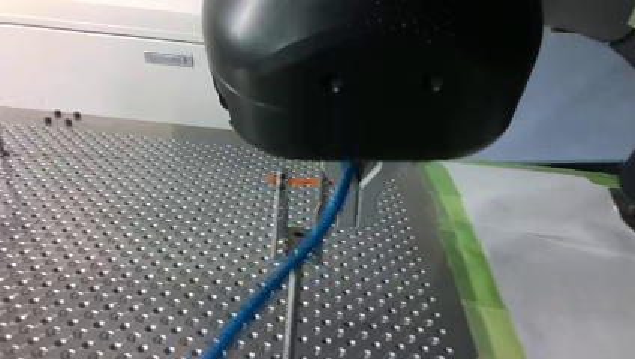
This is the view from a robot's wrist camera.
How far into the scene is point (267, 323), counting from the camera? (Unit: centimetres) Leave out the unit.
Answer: 37.9
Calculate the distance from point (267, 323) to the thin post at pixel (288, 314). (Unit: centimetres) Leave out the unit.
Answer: 7.6
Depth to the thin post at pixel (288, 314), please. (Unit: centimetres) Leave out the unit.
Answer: 31.2
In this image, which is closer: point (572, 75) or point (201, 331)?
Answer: point (201, 331)
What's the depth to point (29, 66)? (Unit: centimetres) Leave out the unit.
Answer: 112.4
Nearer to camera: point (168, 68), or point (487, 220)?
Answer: point (487, 220)
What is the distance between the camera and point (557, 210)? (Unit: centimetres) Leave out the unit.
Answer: 63.6
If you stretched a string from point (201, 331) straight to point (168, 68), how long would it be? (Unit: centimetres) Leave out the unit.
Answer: 92.2
